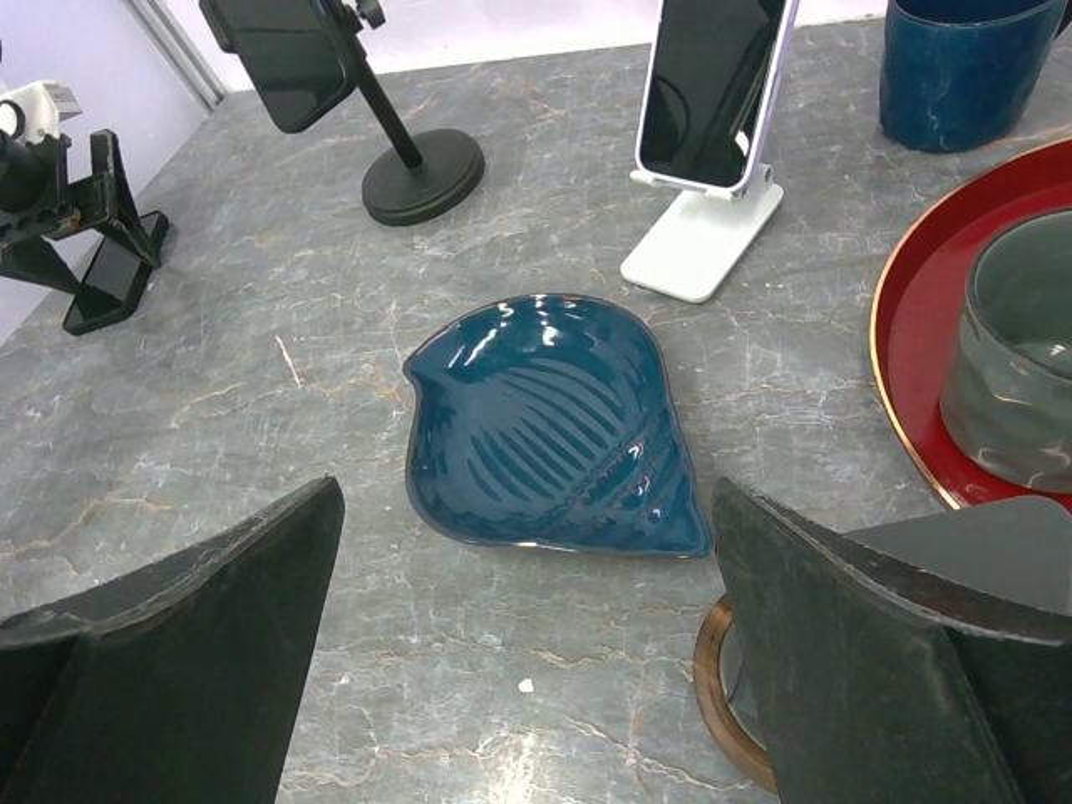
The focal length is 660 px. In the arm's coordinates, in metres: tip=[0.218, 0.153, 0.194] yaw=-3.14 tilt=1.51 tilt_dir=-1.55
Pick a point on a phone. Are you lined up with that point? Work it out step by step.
Phone: pixel (716, 51)
Where the gripper would land if lowered vertically: (655, 687)
Error right in the image ≈ 0.087 m
Error up in the image ≈ 0.287 m
Image right, in the arm's axes = (cos(yaw), sin(yaw)) = (cos(-3.14), sin(-3.14)) = (-1.000, -0.002)
Image up, in the arm's axes = (-sin(yaw), cos(yaw)) = (0.002, -1.000)
Move = error right × image right + error up × image up = 0.087 × (-1.000, -0.002) + 0.287 × (0.002, -1.000) = (-0.086, -0.287) m
Target = tip + move = (0.218, 0.153) + (-0.086, -0.287) = (0.132, -0.134) m
Length of the move = √((-0.086)² + (-0.287)²) = 0.300 m
Lined up (within 0.02 m)? 0.300 ≥ 0.02, so no
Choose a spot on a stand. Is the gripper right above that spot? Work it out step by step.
Stand: pixel (706, 233)
Where the gripper would land if lowered vertically: (655, 687)
Error right in the image ≈ 0.067 m
Error up in the image ≈ 0.270 m
Image right, in the arm's axes = (cos(yaw), sin(yaw)) = (cos(-3.14), sin(-3.14)) = (-1.000, -0.002)
Image up, in the arm's axes = (-sin(yaw), cos(yaw)) = (0.002, -1.000)
Move = error right × image right + error up × image up = 0.067 × (-1.000, -0.002) + 0.270 × (0.002, -1.000) = (-0.066, -0.270) m
Target = tip + move = (0.218, 0.153) + (-0.066, -0.270) = (0.152, -0.117) m
Length of the move = √((-0.066)² + (-0.270)²) = 0.278 m
Lined up (within 0.02 m)? 0.278 ≥ 0.02, so no
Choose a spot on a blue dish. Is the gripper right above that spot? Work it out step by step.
Blue dish: pixel (548, 444)
Where the gripper would land if lowered vertically: (655, 687)
Error right in the image ≈ -0.043 m
Error up in the image ≈ 0.129 m
Image right, in the arm's axes = (cos(yaw), sin(yaw)) = (cos(-3.14), sin(-3.14)) = (-1.000, -0.002)
Image up, in the arm's axes = (-sin(yaw), cos(yaw)) = (0.002, -1.000)
Move = error right × image right + error up × image up = -0.043 × (-1.000, -0.002) + 0.129 × (0.002, -1.000) = (0.043, -0.129) m
Target = tip + move = (0.218, 0.153) + (0.043, -0.129) = (0.261, 0.024) m
Length of the move = √(0.043² + (-0.129)²) = 0.136 m
Lined up (within 0.02 m)? 0.136 ≥ 0.02, so no
